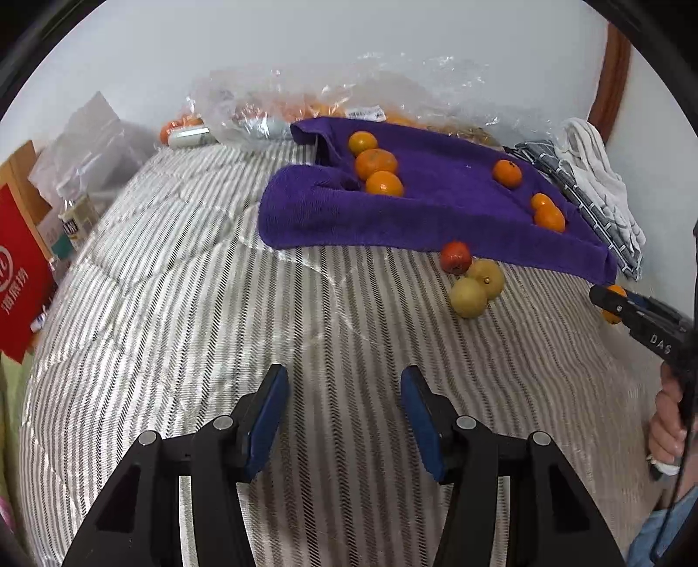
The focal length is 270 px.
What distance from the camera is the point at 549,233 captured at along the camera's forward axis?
0.17m

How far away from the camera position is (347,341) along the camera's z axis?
138 mm

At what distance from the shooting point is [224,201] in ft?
0.67

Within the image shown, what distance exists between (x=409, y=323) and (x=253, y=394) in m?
0.09

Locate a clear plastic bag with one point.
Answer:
[350,100]

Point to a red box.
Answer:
[21, 269]

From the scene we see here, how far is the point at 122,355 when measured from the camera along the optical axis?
11.3 centimetres

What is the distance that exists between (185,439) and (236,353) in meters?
0.06

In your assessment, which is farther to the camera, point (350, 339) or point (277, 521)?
point (350, 339)

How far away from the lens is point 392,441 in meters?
0.11

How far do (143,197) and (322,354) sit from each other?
0.25 m

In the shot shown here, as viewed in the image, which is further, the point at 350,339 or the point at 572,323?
the point at 572,323

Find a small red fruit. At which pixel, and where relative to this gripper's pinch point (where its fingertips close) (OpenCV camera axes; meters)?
(456, 256), offset (0.074, -0.065, 0.035)

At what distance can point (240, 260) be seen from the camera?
0.539 feet

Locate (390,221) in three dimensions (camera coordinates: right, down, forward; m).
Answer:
(0.030, -0.052, 0.168)

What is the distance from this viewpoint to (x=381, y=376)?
12.8cm

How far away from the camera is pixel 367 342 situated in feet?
0.46

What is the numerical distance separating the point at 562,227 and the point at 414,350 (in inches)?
9.26

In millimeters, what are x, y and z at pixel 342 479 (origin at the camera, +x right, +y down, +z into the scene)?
(-1, 75, 95)
